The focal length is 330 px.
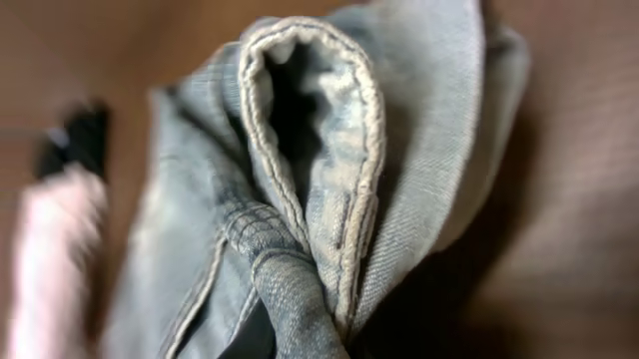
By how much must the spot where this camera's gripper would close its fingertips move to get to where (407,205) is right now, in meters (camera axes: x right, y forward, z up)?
(0.027, 0.002, 0.027)

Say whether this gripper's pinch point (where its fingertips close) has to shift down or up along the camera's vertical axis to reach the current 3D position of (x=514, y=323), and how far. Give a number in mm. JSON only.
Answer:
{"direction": "down", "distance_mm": 18}

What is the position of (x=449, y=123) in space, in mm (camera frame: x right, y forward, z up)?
(43, 104, 18)

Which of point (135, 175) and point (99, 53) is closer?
point (135, 175)

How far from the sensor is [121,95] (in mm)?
453

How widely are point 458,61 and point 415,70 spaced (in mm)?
14

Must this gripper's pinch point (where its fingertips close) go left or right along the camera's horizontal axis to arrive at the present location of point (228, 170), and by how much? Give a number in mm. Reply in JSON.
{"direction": "left", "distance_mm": 41}

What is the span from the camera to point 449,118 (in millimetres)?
105

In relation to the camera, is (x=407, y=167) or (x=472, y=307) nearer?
(x=407, y=167)

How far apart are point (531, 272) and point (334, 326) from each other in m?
0.080

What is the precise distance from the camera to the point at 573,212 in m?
0.109

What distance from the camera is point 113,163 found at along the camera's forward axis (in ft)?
1.444

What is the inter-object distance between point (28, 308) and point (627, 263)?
580 mm

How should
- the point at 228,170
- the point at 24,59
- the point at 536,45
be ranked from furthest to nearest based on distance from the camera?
the point at 24,59
the point at 228,170
the point at 536,45

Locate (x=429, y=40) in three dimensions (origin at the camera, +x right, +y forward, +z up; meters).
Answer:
(0.040, 0.114, 0.049)

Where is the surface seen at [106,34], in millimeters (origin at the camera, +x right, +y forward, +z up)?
(-253, 385, 173)

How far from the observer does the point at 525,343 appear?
0.113 metres

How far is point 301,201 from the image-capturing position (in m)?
0.110

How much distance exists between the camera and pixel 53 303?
40.7 cm

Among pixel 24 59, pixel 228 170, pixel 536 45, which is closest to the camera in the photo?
pixel 536 45

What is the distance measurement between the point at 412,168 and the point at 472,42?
0.047 metres

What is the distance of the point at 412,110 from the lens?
4.34 inches

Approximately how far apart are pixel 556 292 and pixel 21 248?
2.014 ft

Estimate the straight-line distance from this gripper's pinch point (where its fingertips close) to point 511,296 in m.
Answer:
0.076

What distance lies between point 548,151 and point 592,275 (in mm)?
44

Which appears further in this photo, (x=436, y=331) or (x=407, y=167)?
(x=436, y=331)

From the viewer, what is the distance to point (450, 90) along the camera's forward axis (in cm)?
10.7
